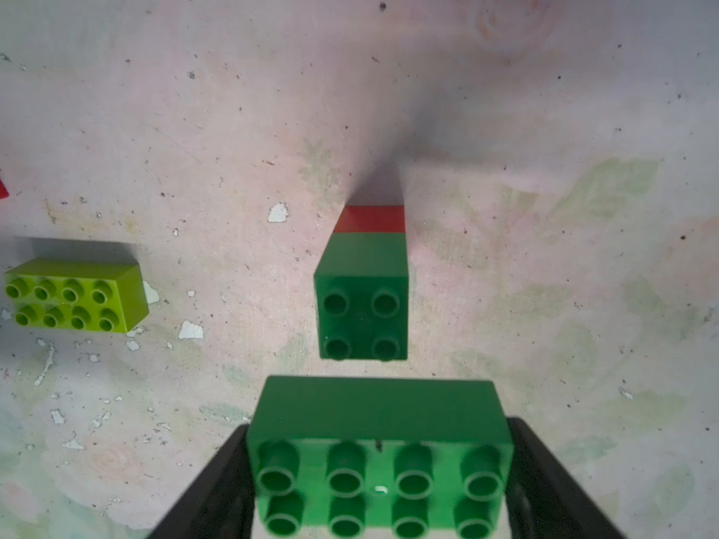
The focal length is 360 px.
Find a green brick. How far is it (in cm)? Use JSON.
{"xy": [368, 453], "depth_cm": 8.4}
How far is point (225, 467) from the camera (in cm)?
7.7
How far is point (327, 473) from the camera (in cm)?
8.3
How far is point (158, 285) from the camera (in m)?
0.22
